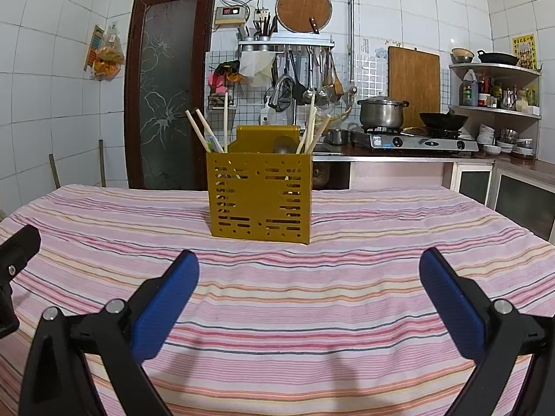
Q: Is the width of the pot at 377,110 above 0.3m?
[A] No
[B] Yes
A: A
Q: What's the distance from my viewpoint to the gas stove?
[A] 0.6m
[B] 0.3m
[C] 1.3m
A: C
